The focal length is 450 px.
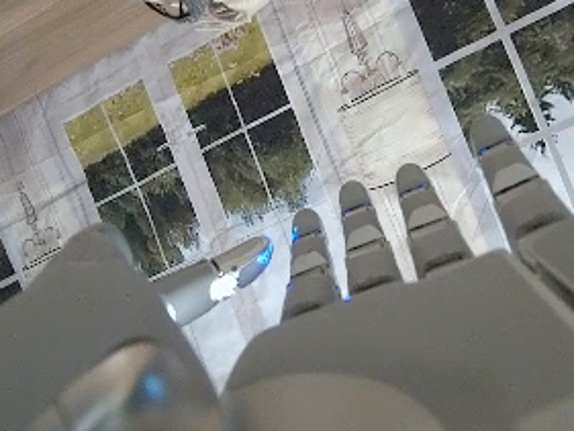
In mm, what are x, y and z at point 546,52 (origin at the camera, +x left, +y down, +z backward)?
(-305, -176, -501)

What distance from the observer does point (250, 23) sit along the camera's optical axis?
61.5cm

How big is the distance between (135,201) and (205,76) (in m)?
0.203

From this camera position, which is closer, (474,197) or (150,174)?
(474,197)

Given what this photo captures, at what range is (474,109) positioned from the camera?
20.94 inches

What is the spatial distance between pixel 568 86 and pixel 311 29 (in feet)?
1.052

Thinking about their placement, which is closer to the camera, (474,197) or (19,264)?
(474,197)

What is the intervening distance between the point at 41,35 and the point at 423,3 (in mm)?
460

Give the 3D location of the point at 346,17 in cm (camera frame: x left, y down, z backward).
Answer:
(-7.8, -23.7, -57.2)

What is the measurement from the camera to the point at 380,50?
0.562 m

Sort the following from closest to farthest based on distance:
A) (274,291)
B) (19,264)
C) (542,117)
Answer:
(542,117), (274,291), (19,264)

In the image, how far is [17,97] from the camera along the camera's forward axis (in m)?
0.683

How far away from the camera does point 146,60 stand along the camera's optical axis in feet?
2.174

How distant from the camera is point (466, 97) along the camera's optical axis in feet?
1.749

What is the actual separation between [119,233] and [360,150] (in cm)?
38.9

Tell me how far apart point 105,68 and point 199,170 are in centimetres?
20.0

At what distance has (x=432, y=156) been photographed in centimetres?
55.5

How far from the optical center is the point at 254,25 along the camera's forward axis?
2.012ft

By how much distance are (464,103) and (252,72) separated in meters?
0.285

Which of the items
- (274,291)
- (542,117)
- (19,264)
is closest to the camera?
(542,117)

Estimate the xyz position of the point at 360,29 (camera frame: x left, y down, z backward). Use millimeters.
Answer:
(-96, -221, -568)

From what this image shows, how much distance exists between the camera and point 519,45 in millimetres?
510

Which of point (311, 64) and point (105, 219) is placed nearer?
point (311, 64)
